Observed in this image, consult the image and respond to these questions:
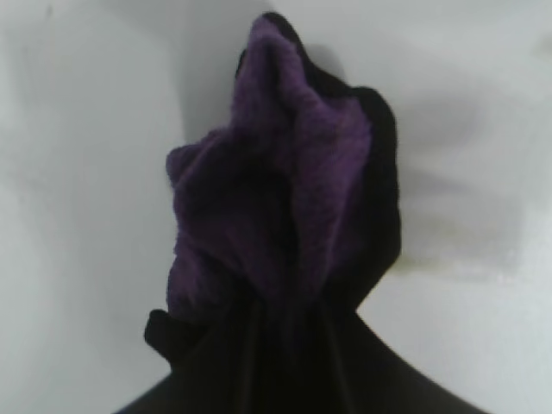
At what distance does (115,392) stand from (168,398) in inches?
6.08

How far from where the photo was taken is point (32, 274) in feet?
0.649

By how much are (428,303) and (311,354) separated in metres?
0.064

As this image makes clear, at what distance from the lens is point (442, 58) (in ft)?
0.431

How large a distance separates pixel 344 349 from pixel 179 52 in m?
0.117

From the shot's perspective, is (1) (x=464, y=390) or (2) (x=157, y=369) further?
(2) (x=157, y=369)

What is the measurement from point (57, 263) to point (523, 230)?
0.180 m

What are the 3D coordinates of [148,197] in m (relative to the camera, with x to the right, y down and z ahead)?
(-0.051, 0.000, 0.172)

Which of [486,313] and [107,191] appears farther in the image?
[107,191]

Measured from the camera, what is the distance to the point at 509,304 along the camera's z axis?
0.468 ft

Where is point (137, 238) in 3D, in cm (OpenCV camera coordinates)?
(-5.7, 1.7, 17.8)

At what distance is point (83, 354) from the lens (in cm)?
20.0

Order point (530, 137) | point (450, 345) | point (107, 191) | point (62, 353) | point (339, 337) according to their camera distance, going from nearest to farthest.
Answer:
point (339, 337)
point (530, 137)
point (450, 345)
point (107, 191)
point (62, 353)

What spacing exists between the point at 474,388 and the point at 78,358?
0.540ft

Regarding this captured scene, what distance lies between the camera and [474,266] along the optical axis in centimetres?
14.3

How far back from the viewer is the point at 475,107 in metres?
0.132

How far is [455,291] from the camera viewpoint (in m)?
0.147

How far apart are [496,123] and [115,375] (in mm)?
182

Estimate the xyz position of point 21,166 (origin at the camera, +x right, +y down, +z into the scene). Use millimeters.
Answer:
(-107, -13, 186)

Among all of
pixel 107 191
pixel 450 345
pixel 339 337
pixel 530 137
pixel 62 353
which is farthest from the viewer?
pixel 62 353

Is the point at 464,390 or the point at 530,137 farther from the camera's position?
the point at 464,390

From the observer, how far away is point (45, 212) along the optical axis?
18.8cm

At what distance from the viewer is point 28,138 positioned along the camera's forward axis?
0.596 feet
